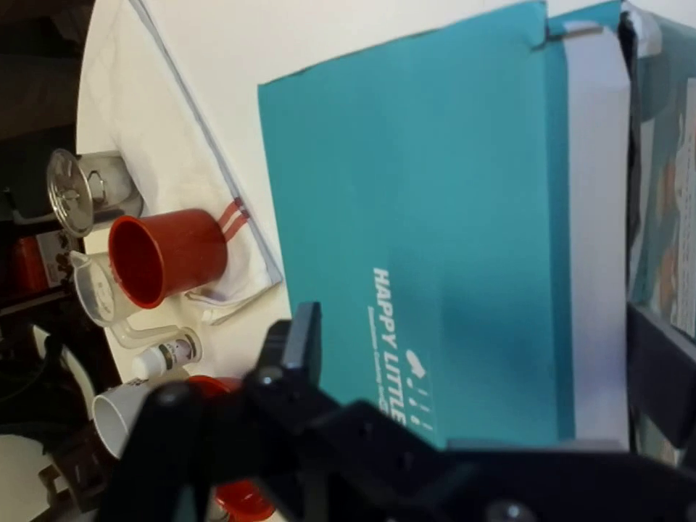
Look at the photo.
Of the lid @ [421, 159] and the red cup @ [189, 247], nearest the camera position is the lid.
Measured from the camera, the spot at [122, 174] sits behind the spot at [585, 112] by 48 cm.
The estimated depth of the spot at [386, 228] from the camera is 19 cm.
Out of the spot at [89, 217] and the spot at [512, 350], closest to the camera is the spot at [512, 350].
